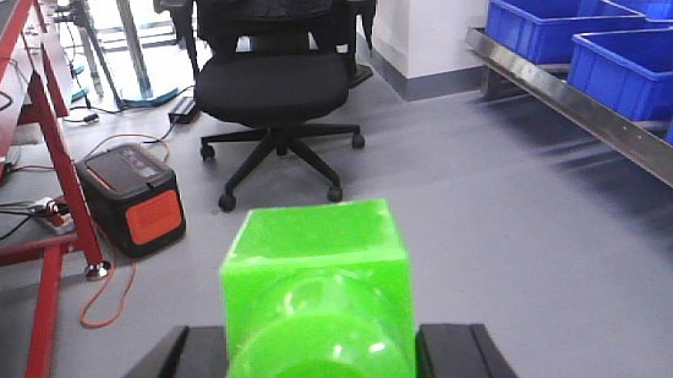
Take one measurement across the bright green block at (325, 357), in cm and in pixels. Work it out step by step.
Real span ≈ 2.9 cm
Edge pixels: (227, 361), (414, 355)
Span in the image = √((414 - 227)² + (361 - 355)²) = 187 px
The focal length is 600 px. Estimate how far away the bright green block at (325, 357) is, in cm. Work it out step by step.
Depth = focal length · real span / span in the image = 600 · 2.9 / 187 = 9.3 cm
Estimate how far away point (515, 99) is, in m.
2.665
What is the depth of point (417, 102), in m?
2.729
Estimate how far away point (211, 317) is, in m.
1.708
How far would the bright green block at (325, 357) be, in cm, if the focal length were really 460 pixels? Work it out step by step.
Depth = focal length · real span / span in the image = 460 · 2.9 / 187 = 7.1 cm
